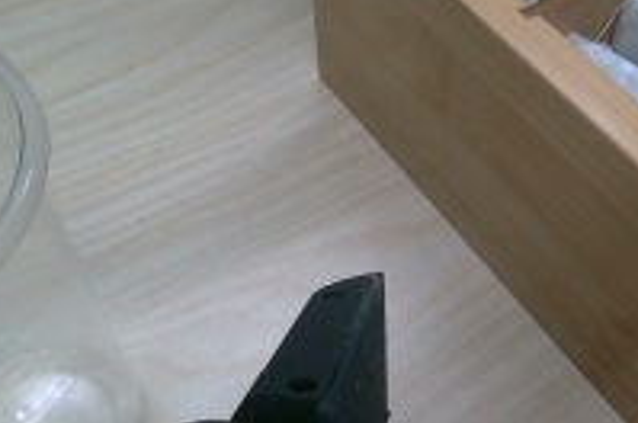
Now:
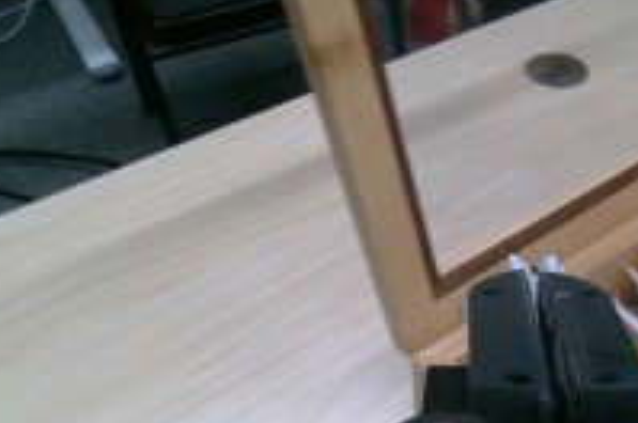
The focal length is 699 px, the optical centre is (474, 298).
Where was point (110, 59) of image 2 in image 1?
out of view
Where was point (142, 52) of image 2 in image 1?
out of view
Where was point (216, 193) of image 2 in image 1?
out of view
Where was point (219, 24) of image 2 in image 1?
out of view
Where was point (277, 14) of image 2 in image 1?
out of view
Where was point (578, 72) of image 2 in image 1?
out of view
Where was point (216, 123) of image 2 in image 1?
out of view
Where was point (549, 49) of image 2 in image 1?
out of view
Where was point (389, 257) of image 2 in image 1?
out of view
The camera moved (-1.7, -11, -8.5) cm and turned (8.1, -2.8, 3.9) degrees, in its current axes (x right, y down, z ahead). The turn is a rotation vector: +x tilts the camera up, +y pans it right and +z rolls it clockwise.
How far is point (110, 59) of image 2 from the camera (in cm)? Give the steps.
Same point in image 1: out of view, so can't triangulate
Depth by eye ≈ 159.0 cm
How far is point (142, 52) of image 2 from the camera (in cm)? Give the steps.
Same point in image 1: out of view, so can't triangulate
Depth by eye ≈ 109.7 cm
